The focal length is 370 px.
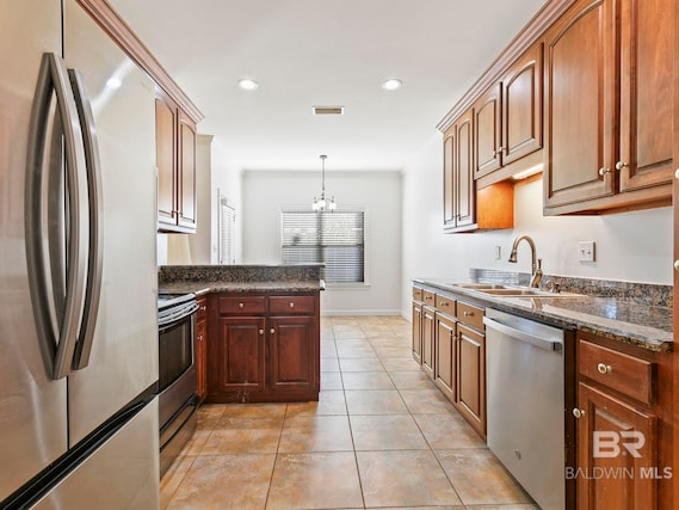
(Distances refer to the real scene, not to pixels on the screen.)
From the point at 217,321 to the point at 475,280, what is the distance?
245 centimetres

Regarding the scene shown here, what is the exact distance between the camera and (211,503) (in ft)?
5.91

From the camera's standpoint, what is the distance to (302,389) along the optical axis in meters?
3.00

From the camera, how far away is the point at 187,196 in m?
3.33

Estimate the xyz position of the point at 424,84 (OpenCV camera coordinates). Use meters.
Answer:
(0.72, -1.45, 3.15)

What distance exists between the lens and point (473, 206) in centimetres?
318

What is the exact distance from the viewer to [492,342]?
2108mm

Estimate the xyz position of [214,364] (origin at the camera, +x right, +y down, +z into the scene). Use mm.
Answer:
(-1009, 882, 2946)

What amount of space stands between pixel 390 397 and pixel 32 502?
2705 mm

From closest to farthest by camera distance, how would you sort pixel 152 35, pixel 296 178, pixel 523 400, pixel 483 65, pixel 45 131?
pixel 45 131 < pixel 523 400 < pixel 152 35 < pixel 483 65 < pixel 296 178

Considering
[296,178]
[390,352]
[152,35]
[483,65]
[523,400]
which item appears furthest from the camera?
[296,178]

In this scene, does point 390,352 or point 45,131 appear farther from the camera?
point 390,352

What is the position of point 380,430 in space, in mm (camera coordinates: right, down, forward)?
(276, 1202, 2541)

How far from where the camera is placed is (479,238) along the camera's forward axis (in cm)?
375

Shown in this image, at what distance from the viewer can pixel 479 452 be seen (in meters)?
2.27

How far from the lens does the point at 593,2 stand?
1.77m

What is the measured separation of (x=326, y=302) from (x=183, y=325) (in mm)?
4528

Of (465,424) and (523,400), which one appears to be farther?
(465,424)

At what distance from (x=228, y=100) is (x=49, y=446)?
3310 mm

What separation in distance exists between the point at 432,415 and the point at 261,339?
1.42m

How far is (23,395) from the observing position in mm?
702

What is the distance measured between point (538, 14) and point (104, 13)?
2462mm
